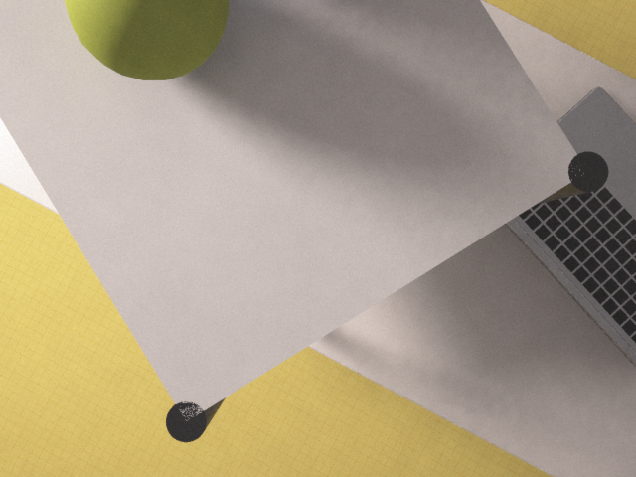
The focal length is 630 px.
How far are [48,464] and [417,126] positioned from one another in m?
1.663

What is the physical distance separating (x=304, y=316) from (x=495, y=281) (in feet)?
2.096

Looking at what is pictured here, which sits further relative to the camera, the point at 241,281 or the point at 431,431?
the point at 431,431

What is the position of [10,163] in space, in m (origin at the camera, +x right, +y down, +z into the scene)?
(-0.418, -0.102, 0.854)

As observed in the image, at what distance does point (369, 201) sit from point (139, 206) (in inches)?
3.77

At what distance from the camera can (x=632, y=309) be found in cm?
83.7

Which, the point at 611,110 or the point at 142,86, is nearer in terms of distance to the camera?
the point at 142,86

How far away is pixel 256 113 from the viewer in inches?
10.37

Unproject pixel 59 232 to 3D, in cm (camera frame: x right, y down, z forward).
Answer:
(-67.1, -1.7, 163.0)

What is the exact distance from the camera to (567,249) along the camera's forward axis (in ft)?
2.755

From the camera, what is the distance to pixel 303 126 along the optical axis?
0.263 meters

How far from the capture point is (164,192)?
26.3cm

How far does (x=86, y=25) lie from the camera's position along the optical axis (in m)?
0.218

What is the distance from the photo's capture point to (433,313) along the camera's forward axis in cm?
85.0

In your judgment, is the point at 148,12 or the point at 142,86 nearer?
the point at 148,12

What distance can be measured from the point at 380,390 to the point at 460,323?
82.0 centimetres

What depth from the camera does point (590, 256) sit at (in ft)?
2.754

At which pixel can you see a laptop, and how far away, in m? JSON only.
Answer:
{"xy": [593, 224], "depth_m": 0.840}
